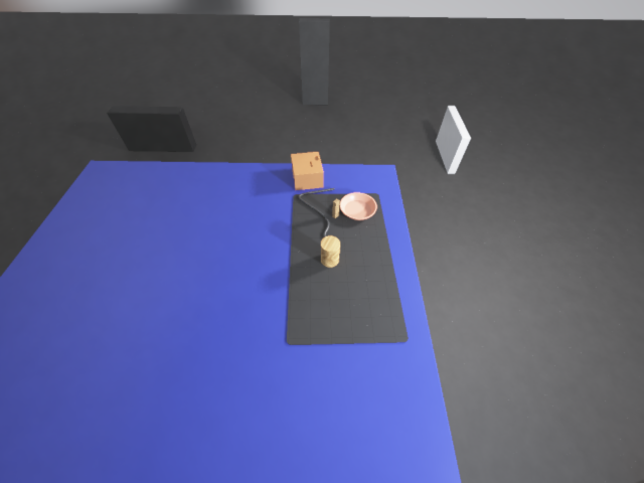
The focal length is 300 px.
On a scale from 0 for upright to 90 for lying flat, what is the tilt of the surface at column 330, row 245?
89 deg
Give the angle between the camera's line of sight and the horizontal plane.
52 deg
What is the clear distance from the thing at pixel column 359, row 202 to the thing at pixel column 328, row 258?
11.1 cm
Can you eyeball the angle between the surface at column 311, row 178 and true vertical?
2 deg
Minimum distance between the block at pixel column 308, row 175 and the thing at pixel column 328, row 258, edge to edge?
23.8 cm
